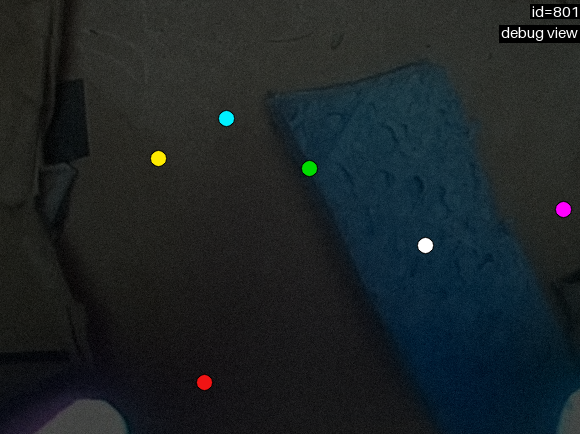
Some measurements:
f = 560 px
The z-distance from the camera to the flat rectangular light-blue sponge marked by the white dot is 3.4 inches.
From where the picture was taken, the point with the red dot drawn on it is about 4.1 inches away.
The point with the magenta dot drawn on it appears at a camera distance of 3.9 inches.
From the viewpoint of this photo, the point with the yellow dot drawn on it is 3.9 inches away.
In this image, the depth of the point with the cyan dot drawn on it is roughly 3.9 inches.
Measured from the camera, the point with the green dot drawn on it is 3.4 inches away.
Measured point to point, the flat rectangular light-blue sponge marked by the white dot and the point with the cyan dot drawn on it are 1.6 inches apart.
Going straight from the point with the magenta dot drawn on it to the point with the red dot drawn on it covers 2.9 inches.
